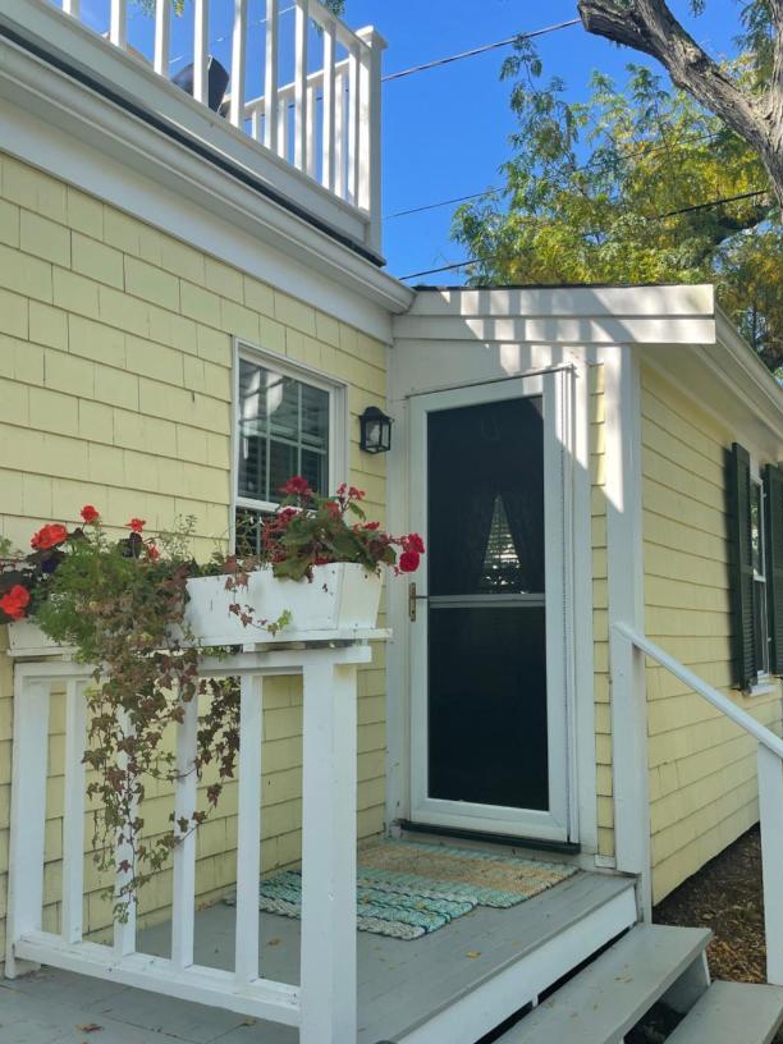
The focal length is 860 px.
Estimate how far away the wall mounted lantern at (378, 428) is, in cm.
410.9
